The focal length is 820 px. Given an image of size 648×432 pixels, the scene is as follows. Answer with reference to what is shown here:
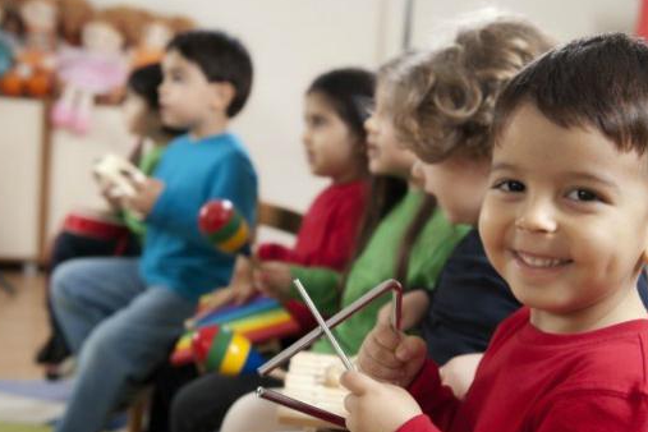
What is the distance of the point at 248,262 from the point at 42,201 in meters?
2.27

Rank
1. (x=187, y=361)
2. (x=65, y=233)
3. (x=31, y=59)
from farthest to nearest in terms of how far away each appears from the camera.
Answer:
1. (x=31, y=59)
2. (x=65, y=233)
3. (x=187, y=361)

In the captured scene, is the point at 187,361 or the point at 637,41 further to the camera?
the point at 187,361

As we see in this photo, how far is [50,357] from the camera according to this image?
80.2 inches

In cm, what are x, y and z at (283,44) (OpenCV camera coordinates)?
(-19, -80, 383)

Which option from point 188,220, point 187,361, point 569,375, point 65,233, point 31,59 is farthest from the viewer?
point 31,59

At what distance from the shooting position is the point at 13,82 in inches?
131

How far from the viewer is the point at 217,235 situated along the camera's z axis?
52.8 inches

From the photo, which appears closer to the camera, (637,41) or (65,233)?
(637,41)

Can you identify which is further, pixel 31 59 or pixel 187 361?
pixel 31 59

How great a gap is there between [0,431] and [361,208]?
3.29 feet

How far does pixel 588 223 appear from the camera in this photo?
561mm

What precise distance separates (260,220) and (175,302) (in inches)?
11.0

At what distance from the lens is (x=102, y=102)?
11.3 feet

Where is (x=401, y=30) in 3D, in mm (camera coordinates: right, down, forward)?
(362, -862, 3833)

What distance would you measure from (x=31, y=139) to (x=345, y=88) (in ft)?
7.32

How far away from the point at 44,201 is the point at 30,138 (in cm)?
26

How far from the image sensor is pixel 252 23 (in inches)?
149

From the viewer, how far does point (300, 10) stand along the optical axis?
382 centimetres

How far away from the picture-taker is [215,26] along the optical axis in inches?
149

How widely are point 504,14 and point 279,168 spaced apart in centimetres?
290

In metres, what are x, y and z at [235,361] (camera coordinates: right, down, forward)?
(-0.11, 0.18, 1.01)

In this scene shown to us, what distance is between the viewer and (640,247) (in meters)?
0.58
